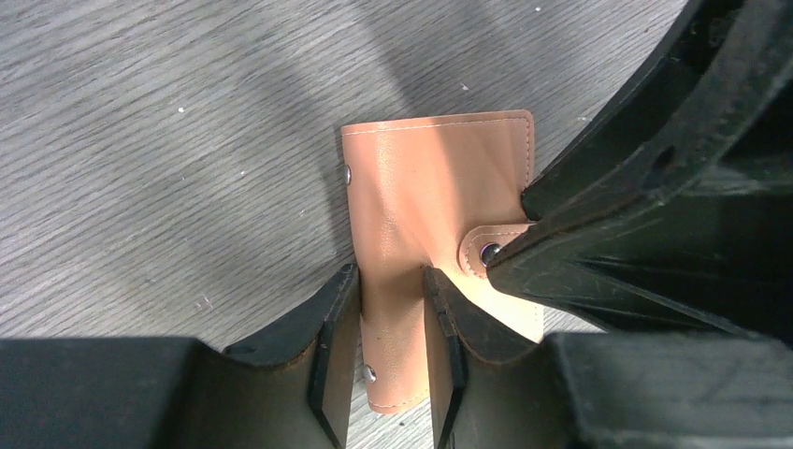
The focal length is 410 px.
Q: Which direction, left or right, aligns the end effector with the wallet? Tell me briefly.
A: I'd say right.
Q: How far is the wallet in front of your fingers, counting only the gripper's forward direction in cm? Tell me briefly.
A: 2.4 cm or so.
